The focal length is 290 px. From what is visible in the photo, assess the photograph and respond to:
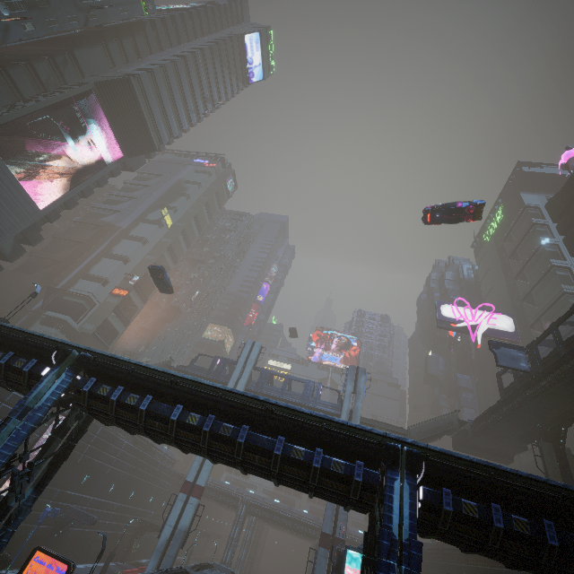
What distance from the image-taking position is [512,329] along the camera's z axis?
173 feet

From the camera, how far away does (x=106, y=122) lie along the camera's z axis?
55.0 m

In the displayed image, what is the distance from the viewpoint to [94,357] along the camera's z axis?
480 inches

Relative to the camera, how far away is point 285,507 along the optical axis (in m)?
60.4

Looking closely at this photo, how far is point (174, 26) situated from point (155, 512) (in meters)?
82.7

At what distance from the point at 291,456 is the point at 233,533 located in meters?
53.8

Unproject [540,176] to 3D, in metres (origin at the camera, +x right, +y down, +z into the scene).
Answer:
(54.10, -23.65, 61.28)

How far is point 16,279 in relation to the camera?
5328 cm

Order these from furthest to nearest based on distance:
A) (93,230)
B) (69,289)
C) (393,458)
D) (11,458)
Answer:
(93,230), (69,289), (11,458), (393,458)

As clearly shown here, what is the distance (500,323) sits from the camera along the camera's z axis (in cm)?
5391

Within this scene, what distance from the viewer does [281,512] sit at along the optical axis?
2029 inches

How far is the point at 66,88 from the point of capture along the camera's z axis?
33.6 meters

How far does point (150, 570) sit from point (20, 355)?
2436 centimetres

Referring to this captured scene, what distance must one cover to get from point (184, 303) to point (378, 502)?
68.7 metres

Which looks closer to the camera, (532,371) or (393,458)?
(393,458)

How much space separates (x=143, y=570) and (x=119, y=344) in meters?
42.8

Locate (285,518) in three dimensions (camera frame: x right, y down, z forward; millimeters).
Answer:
(-224, 38573, 47750)

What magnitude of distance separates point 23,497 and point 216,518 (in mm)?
88428

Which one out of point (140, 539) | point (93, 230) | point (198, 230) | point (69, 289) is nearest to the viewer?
point (140, 539)

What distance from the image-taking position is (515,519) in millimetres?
8312

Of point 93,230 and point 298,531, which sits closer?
point 298,531

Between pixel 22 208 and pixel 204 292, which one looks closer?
pixel 22 208

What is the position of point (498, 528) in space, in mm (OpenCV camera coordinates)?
(5991, 6856, 8141)
